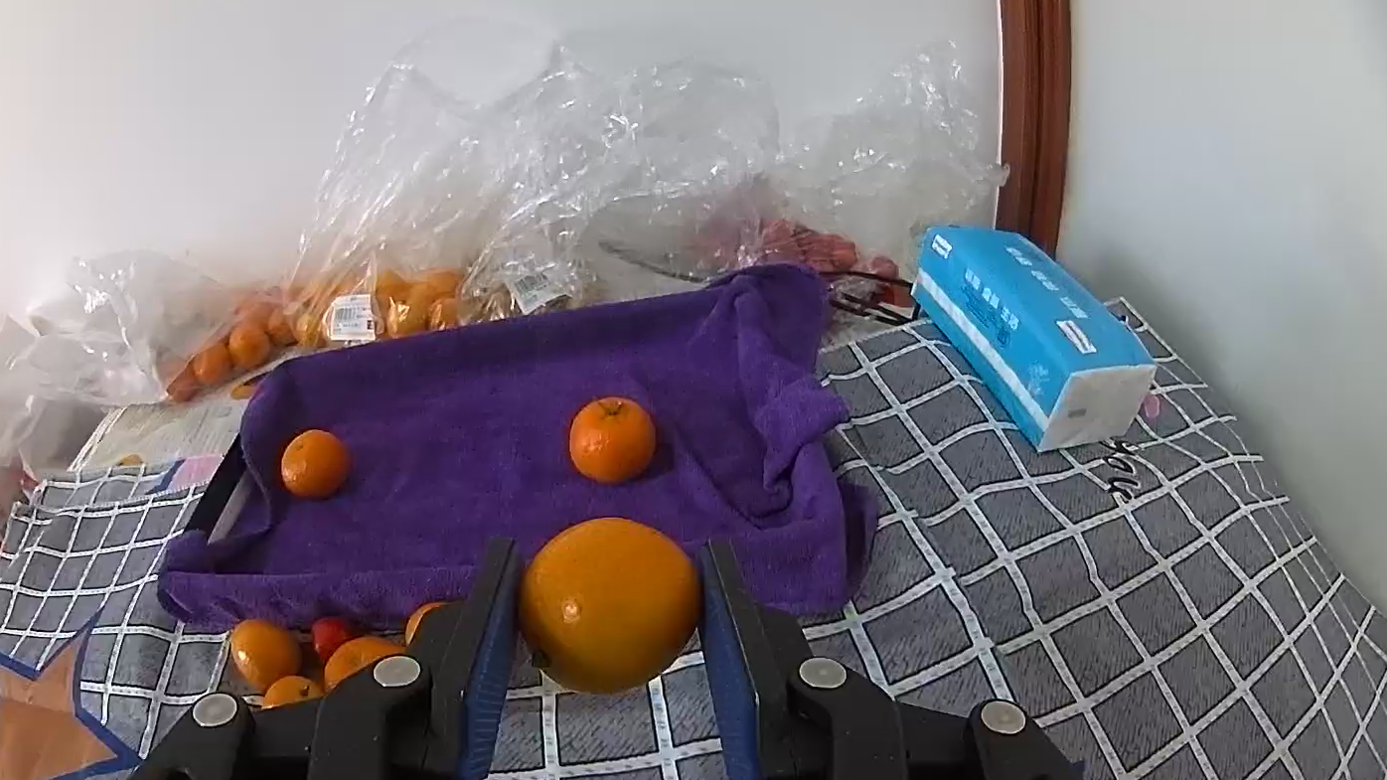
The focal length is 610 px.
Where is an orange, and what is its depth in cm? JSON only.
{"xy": [611, 601], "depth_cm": 10.0}
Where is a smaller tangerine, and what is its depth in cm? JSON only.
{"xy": [313, 467], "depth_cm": 31.1}
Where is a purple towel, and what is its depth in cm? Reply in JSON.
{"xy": [451, 426], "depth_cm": 36.2}
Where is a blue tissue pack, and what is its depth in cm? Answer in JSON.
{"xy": [1070, 373], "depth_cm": 23.1}
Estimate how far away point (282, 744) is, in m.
0.064
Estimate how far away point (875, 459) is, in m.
0.292
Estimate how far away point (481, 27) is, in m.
0.429
